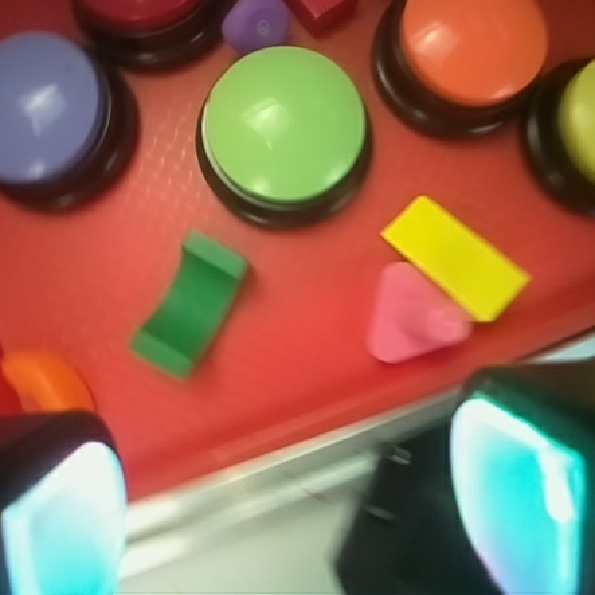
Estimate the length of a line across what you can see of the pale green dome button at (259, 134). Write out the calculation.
Real span ~ 8.1 cm
Opposite edges: (199, 134), (367, 134)
Span in pixels = 367 - 199 = 168 px
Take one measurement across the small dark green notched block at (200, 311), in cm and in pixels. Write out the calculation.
Real span ~ 3.3 cm
Opposite edges: (165, 293), (222, 323)
Span in pixels = sqrt((222 - 165)**2 + (323 - 293)**2) = 64 px
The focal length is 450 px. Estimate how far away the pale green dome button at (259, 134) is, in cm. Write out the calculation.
Distance = focal length * real span / span in pixels = 450 * 8.1 / 168 = 21.7 cm
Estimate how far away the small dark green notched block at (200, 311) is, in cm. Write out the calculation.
Distance = focal length * real span / span in pixels = 450 * 3.3 / 64 = 23.2 cm
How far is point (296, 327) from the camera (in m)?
0.23
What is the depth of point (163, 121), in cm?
23.9
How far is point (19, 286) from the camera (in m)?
0.23
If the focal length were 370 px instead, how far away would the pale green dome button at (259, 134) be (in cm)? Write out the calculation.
Distance = focal length * real span / span in pixels = 370 * 8.1 / 168 = 17.8 cm
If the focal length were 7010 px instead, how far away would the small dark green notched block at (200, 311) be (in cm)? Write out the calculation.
Distance = focal length * real span / span in pixels = 7010 * 3.3 / 64 = 361.5 cm
